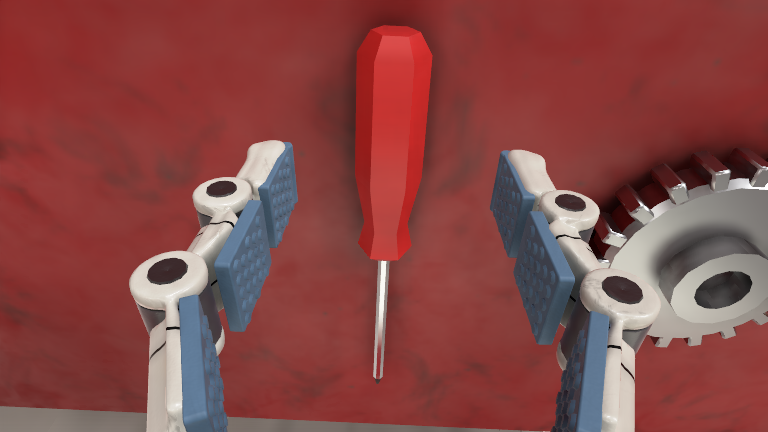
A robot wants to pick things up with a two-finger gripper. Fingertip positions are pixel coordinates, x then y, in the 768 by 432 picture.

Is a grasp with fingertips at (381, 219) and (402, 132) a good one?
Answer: No

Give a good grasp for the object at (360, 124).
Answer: [[331, 144], [447, 149]]

